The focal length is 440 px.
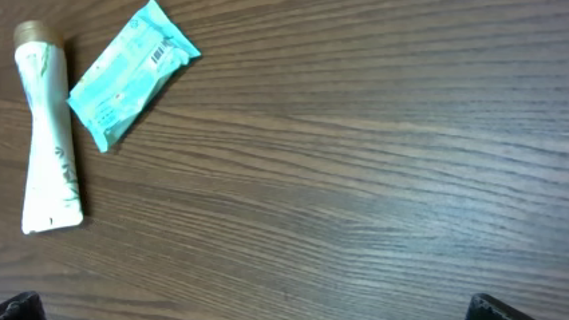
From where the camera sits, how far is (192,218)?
35.9 centimetres

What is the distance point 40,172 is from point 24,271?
0.11 metres

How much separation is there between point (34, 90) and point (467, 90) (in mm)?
385

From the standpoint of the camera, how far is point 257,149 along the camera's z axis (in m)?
0.35

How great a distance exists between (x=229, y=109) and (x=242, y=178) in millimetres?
63

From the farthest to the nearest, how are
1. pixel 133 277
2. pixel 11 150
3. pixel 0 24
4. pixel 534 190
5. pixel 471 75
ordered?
pixel 0 24 → pixel 11 150 → pixel 133 277 → pixel 471 75 → pixel 534 190

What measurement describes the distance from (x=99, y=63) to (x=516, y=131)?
1.164 ft

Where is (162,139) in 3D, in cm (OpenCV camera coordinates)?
(-11.1, -1.8, 38.8)

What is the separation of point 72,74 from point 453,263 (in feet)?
1.34

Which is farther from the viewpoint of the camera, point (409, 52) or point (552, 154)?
point (409, 52)

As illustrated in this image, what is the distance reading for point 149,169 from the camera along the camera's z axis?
387 millimetres

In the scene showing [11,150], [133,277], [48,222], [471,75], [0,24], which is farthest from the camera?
[0,24]

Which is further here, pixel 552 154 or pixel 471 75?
pixel 471 75

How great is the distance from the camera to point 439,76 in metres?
0.31

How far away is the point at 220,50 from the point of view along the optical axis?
38.3 cm

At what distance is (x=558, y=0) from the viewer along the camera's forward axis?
28.7cm

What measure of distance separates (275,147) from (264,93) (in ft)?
0.16

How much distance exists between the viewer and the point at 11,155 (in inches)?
18.44

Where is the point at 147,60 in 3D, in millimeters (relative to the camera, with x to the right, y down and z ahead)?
(-125, -90, 387)

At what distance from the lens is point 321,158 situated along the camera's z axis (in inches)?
12.83

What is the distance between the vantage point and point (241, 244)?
337 millimetres

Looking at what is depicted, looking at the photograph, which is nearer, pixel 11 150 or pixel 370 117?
pixel 370 117

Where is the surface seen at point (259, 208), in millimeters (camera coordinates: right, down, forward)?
(-20, 37, 338)
